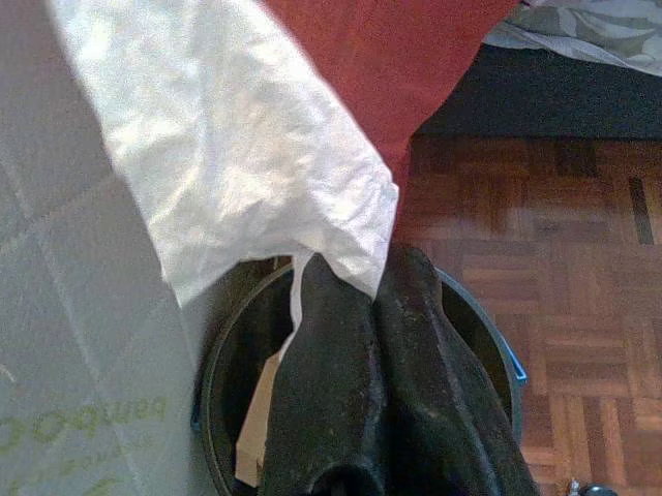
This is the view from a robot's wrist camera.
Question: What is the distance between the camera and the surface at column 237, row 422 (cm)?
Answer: Approximately 44.5 cm.

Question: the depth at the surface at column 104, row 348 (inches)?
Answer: Approximately 11.2 in.

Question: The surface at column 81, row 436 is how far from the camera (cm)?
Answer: Approximately 26.9 cm.

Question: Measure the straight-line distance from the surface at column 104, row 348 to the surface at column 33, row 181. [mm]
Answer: Approximately 125 mm.

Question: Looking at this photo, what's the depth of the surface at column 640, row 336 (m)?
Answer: Approximately 0.701 m.

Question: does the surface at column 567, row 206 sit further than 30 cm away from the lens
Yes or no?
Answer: Yes.

